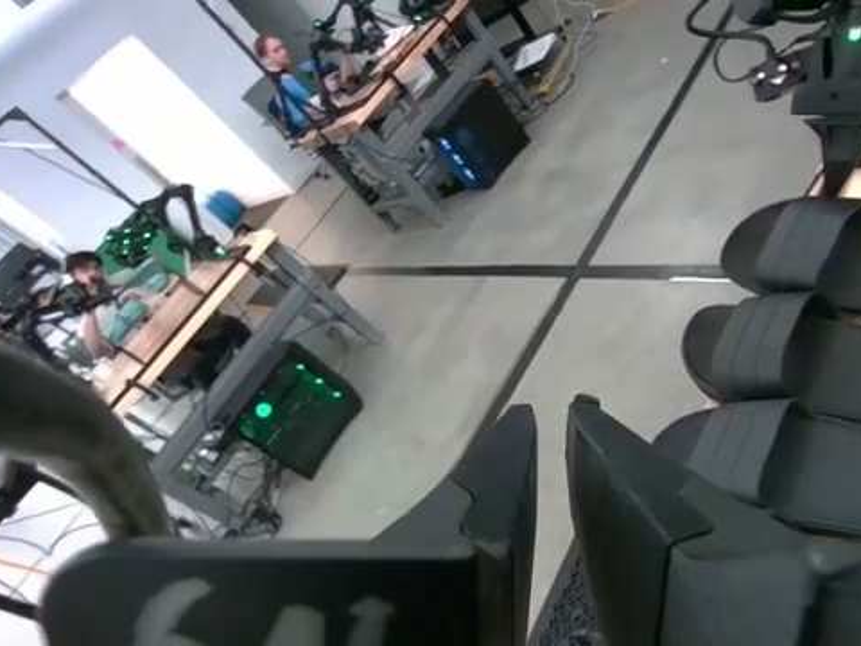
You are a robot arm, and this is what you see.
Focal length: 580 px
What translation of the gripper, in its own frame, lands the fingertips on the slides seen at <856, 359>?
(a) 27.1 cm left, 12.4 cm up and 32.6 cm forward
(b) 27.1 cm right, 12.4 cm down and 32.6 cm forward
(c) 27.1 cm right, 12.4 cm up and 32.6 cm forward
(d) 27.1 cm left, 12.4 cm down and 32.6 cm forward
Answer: (b) 27.1 cm right, 12.4 cm down and 32.6 cm forward
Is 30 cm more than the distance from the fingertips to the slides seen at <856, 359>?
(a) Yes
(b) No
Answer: (b) No
